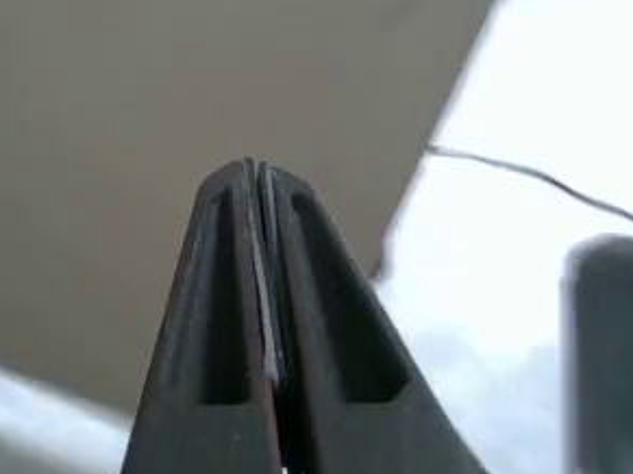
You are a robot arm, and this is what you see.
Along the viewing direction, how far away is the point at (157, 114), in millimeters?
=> About 468 mm.
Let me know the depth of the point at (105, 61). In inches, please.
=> It's about 17.3 in away.
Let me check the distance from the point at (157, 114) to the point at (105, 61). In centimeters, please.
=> Close to 5.0 cm.
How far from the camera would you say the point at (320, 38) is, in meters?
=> Its depth is about 0.415 m.
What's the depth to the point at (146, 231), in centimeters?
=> The depth is 55.0 cm.
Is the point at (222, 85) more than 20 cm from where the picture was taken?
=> yes
